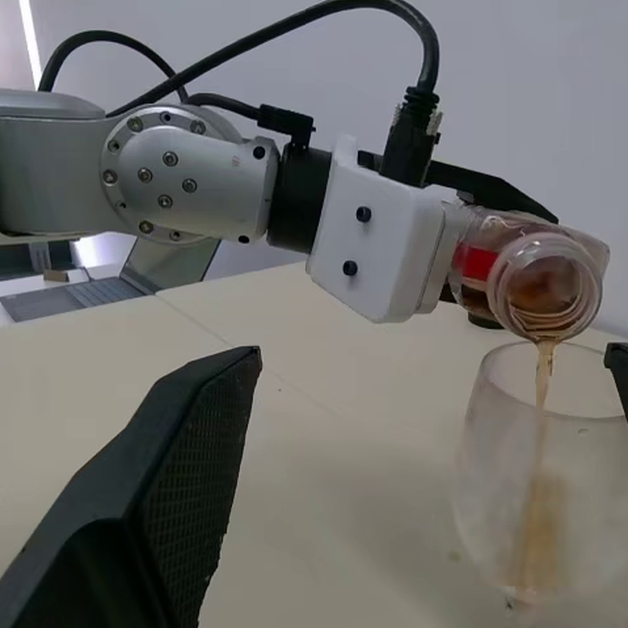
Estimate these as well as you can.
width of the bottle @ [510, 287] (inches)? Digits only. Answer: 2.2
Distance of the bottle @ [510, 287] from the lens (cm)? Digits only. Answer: 19.7
